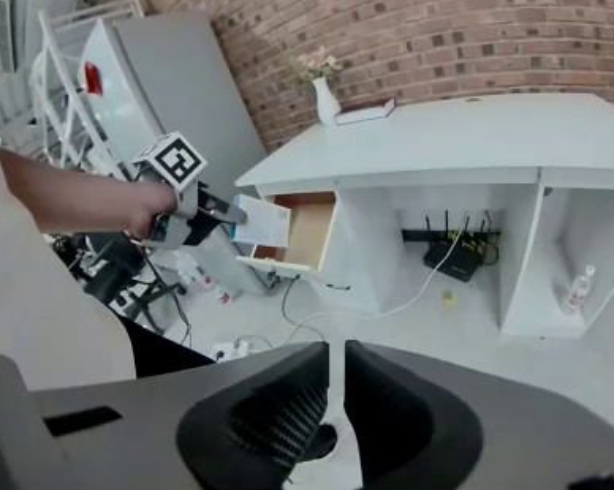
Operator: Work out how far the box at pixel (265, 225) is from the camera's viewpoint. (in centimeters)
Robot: Somewhere near 47.8 cm.
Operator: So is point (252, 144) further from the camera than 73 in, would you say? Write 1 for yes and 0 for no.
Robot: 0
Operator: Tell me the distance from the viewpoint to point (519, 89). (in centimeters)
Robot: Estimated at 61.2 cm.
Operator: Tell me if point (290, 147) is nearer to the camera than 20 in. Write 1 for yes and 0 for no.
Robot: 0
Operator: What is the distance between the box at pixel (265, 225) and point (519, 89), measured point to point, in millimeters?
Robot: 1091 mm
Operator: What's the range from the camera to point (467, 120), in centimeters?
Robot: I'd estimate 57.1 cm.
